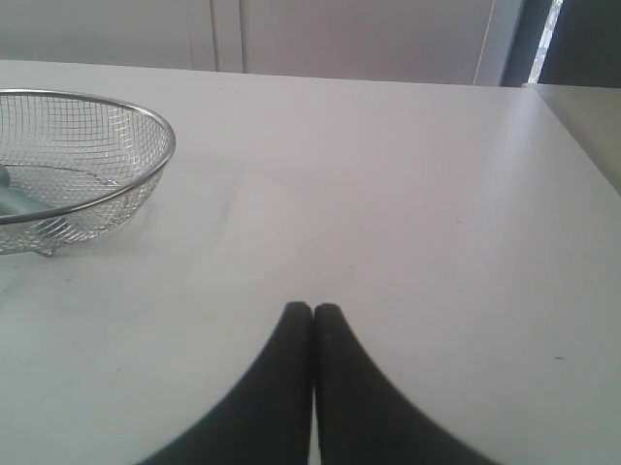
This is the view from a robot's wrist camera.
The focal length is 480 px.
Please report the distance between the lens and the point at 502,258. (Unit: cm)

39.2 centimetres

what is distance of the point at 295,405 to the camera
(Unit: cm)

7.5 centimetres

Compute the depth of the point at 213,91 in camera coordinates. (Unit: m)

0.659 metres

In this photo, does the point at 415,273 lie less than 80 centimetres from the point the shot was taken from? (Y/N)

Y

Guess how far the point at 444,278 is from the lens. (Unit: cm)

37.0 centimetres

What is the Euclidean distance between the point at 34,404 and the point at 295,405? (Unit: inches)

10.5 inches

